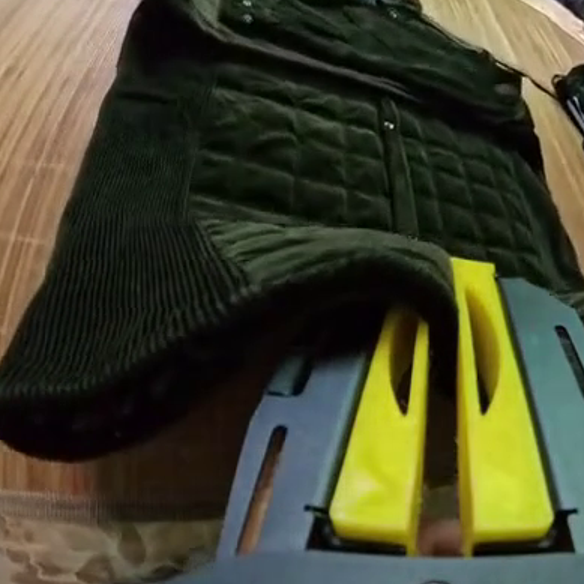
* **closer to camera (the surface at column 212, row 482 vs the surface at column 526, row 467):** surface at column 526, row 467
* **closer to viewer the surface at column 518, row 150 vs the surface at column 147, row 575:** surface at column 147, row 575
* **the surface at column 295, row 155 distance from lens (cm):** 35
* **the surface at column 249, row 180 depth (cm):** 32
